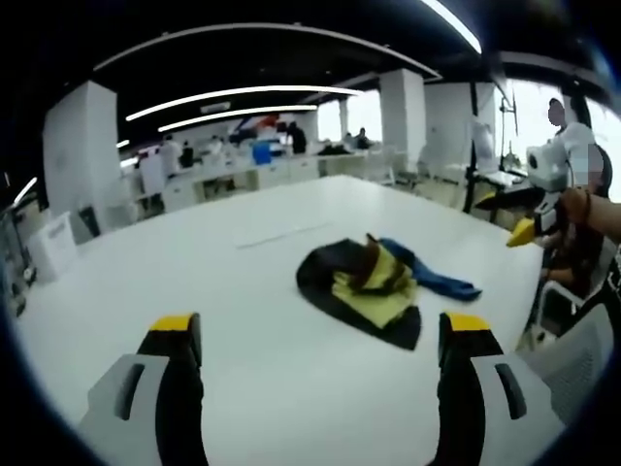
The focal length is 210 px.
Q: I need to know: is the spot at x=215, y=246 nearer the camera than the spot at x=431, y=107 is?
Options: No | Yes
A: Yes
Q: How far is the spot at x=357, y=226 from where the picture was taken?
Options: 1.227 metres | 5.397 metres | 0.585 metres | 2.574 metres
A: 0.585 metres
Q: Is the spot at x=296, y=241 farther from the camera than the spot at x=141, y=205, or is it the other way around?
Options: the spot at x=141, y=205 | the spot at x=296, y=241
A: the spot at x=141, y=205
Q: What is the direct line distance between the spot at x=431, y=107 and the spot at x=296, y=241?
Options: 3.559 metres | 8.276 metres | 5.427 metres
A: 5.427 metres
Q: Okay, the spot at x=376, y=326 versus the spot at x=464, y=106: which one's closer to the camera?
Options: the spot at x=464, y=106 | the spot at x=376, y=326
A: the spot at x=376, y=326
